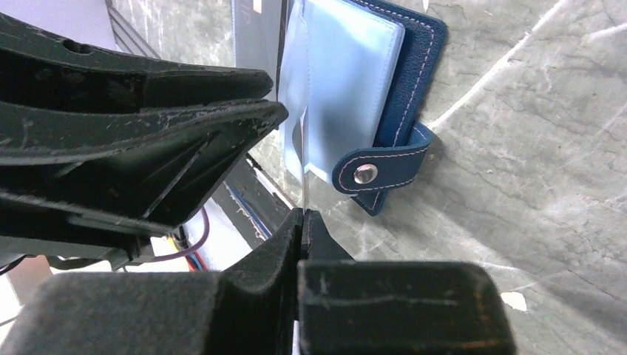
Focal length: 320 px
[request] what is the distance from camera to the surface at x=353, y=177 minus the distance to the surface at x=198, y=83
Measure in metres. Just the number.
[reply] -0.022
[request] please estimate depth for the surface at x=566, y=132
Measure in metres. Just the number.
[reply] 0.100
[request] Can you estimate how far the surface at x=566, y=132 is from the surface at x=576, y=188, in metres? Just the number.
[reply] 0.019
